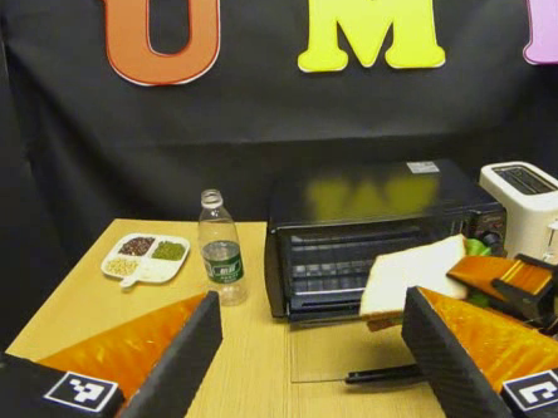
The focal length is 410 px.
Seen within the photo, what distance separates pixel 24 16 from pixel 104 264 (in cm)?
65.1

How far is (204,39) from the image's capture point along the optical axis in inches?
29.60

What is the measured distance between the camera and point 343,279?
1.936 feet

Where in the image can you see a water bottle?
(221, 252)

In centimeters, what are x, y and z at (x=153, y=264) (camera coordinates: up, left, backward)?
(-11.7, 21.9, -68.2)

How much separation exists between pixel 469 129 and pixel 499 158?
123 mm

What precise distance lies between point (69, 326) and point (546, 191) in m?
0.780

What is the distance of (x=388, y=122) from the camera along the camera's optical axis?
0.819 meters

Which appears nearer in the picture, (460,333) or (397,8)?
(460,333)

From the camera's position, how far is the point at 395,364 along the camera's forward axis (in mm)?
477

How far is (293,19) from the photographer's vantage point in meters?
0.736

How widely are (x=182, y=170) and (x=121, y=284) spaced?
1.156 feet

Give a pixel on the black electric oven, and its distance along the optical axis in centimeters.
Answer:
[385,232], 48.3 centimeters

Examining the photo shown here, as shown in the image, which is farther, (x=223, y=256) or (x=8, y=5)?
(x=8, y=5)

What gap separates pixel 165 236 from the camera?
761 millimetres

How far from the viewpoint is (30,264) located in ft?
2.821

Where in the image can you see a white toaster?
(527, 205)

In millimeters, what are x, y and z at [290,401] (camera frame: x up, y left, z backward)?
(-269, -8, -438)

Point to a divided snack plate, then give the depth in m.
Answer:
[146,257], 0.695 m

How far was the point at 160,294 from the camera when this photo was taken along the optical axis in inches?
24.82

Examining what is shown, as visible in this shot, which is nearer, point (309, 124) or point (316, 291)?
point (316, 291)
